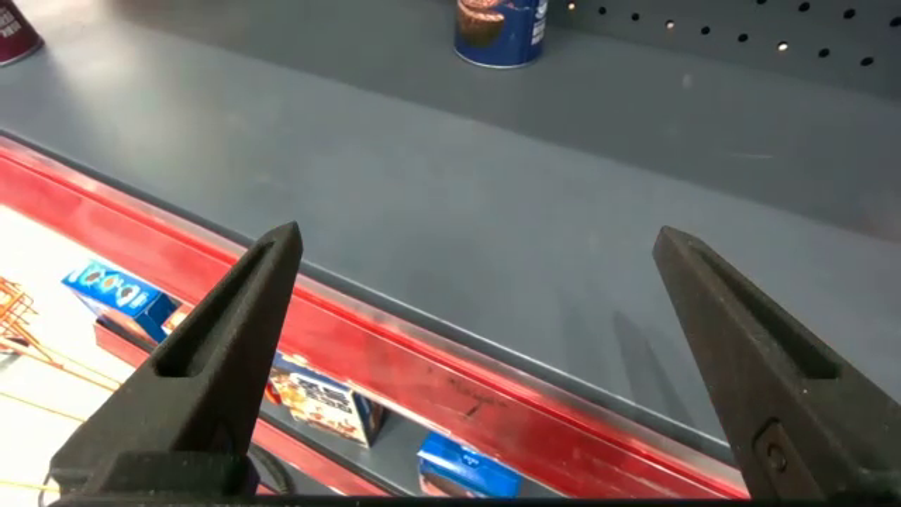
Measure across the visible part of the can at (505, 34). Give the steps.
Physical span ~ 6.1 cm
Edges: (455, 34), (544, 34)
Span in the image = 544 - 455 = 89 px
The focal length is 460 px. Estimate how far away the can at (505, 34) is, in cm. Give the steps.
Depth = focal length * physical span / span in the image = 460 * 6.1 / 89 = 31.5 cm
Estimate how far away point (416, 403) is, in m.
0.205
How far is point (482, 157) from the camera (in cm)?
26.2
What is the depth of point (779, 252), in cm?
22.2
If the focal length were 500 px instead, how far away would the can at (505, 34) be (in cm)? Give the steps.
Depth = focal length * physical span / span in the image = 500 * 6.1 / 89 = 34.3 cm
